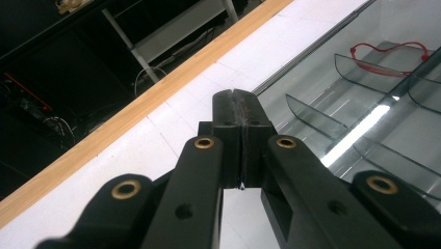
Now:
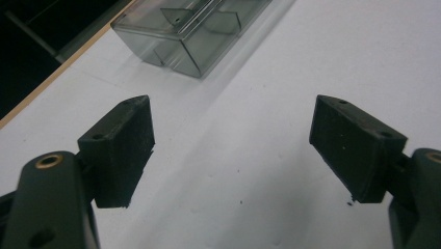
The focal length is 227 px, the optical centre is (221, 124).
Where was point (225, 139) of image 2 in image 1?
out of view
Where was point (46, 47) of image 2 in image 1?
[125, 40]
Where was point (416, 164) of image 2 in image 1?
on the gripper
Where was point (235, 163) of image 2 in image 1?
out of view
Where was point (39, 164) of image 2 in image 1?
on the gripper
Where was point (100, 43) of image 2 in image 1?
[186, 92]
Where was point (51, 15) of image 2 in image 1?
[136, 10]
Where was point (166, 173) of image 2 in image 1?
out of view
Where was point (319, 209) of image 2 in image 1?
out of view
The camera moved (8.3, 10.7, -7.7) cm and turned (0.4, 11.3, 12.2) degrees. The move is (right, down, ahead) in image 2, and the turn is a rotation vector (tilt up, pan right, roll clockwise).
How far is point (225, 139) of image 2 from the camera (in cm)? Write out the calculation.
In image 1: out of view, so can't triangulate
Depth by eye ≈ 15.8 cm
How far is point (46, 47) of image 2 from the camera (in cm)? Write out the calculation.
In image 1: (125, 40)
Lens distortion: small
With the camera's turn undone = (125, 40) rotated by (-0.4, -11.3, -12.2) degrees = (49, 62)
Disparity in y = 62 - 47 = 15 px
Pixels from centre = 62 - 124 = -62 px
Depth = (focal length × move down - pixels from centre × move ahead) / disparity = (227 × 10.7 - (-62) × (-7.7)) / 15 = (2428.9 - 477.4) / 15 = 1951.5 / 15 = 130.1 cm
